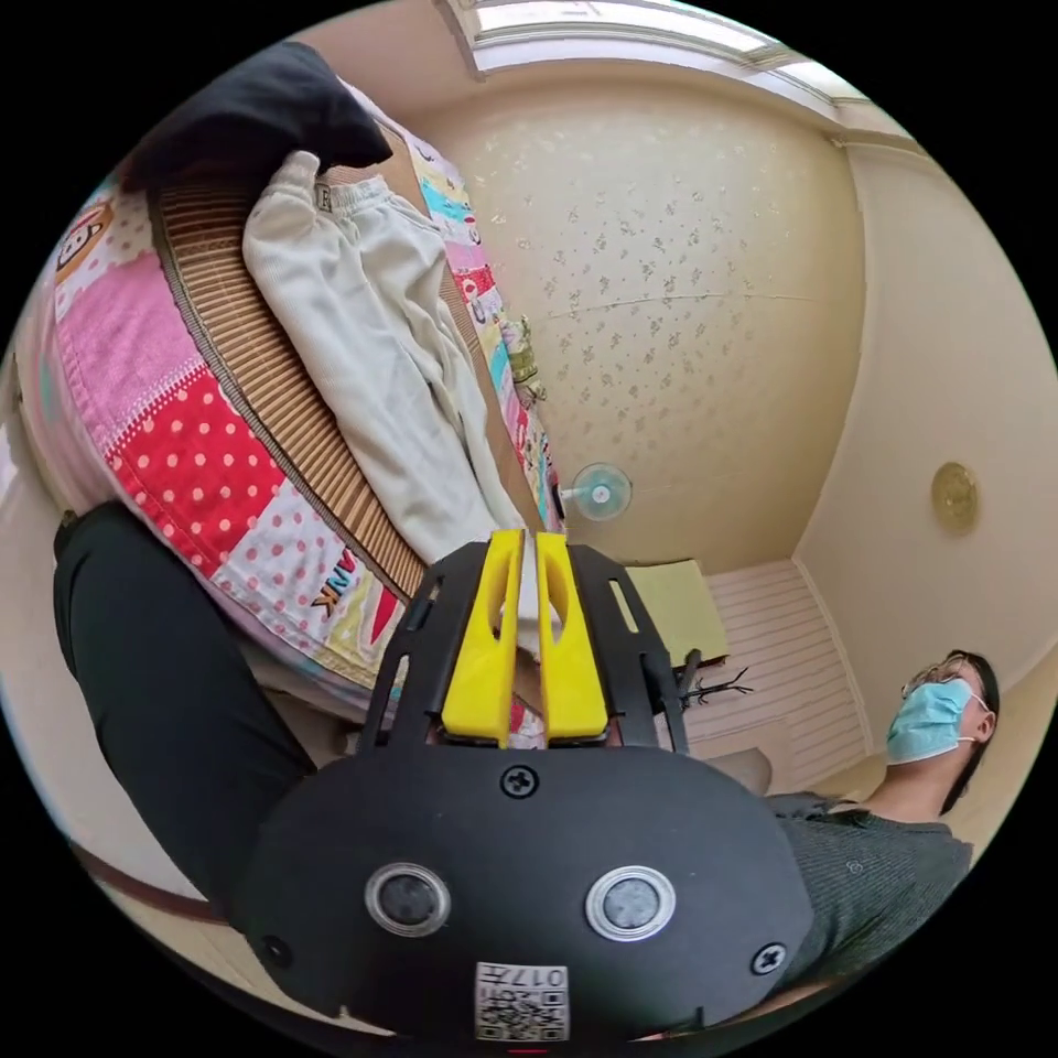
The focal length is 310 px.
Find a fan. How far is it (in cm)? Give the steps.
Pixel: (601, 490)
Edge pixels: (578, 473), (619, 514)
Apparent size = sqrt((619 - 578)^2 + (514 - 473)^2) = 58 px
Physical size: about 38.1 cm
Depth = focal length * physical size / apparent size = 310 * 38.1 / 58 = 203.6 cm
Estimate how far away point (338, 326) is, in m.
0.244
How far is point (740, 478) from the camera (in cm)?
222.5
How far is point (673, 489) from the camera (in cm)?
234.1
